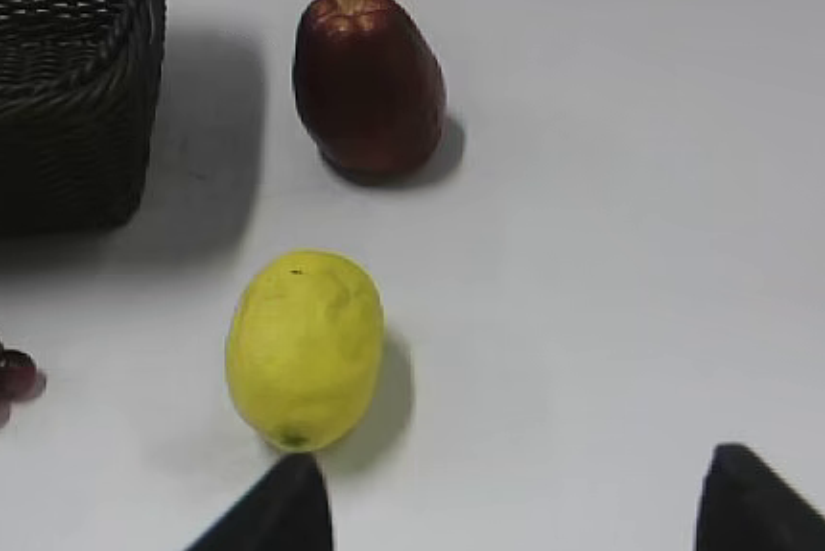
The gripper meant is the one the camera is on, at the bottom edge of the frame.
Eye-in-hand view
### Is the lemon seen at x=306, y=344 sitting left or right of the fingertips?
left

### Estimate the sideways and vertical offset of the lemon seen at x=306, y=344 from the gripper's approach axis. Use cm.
left 6.7 cm, down 5.7 cm

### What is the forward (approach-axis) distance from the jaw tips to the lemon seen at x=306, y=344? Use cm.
about 17.9 cm

